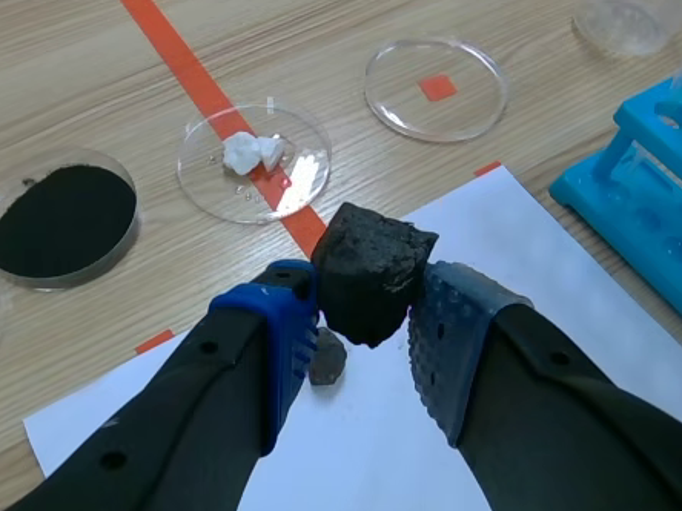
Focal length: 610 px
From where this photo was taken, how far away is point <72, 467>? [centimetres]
I'd estimate 7.4 cm.

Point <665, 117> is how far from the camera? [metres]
0.307 m from the camera.

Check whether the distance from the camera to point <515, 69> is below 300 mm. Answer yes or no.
no

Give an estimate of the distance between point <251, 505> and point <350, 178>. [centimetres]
18.9 cm or so.

